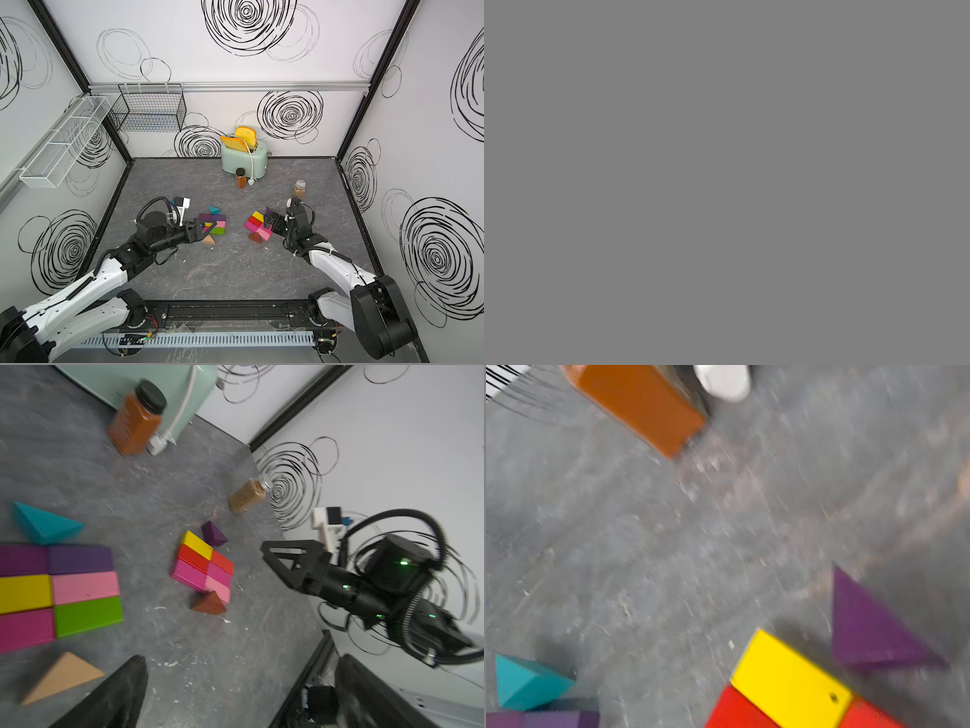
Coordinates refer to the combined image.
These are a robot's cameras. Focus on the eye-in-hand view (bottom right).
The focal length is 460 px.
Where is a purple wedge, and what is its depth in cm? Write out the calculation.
Location: (868, 627)
Edge pixels: (843, 666), (892, 612)
Size in the image = sqrt((892 - 843)^2 + (666 - 612)^2) = 73 px
Actual size ≈ 2.8 cm
Distance from the camera = focal length * actual size / size in the image = 460 * 2.8 / 73 = 17.6 cm
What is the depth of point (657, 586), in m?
0.302
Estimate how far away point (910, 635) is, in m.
0.175
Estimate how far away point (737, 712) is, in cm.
22.6
